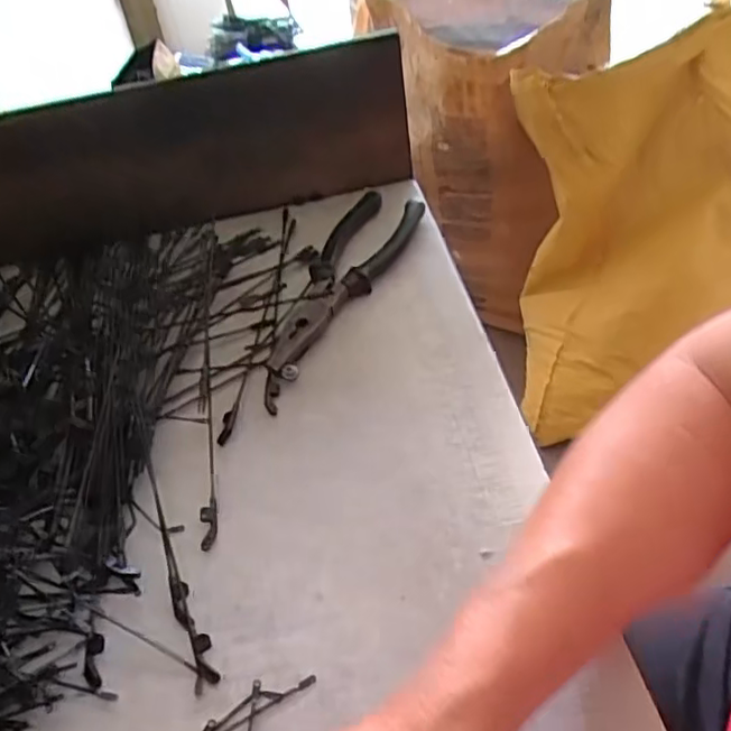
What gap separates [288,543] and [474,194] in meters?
0.900

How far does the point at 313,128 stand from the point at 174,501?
12.00 inches

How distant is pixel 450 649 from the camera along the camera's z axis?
218mm

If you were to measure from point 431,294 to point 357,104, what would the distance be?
161mm

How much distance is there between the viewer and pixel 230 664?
31.2cm

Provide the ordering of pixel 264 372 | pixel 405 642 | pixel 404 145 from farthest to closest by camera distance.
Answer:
pixel 404 145 → pixel 264 372 → pixel 405 642

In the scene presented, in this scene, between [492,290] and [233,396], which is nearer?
[233,396]

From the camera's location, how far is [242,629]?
32.3 cm

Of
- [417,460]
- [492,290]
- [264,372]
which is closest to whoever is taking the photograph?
[417,460]

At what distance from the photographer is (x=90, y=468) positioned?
37.1 cm

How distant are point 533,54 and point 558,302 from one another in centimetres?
40.5

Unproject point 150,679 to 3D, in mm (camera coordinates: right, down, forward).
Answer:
(-96, 140, 311)

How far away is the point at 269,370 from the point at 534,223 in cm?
86.0

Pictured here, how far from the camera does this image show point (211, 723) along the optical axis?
29.3 cm

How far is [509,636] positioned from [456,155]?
0.943m

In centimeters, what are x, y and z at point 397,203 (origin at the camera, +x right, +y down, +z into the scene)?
(2.4, -12.0, 51.4)

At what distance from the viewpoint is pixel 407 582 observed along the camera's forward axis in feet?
1.083

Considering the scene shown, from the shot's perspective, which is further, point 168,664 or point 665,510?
point 168,664

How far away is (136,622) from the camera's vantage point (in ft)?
1.080

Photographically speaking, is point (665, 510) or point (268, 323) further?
point (268, 323)

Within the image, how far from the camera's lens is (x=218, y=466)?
38.6 cm

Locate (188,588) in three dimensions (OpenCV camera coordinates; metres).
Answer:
(-0.085, 0.107, 0.335)

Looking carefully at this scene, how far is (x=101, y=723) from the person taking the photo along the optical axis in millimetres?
301
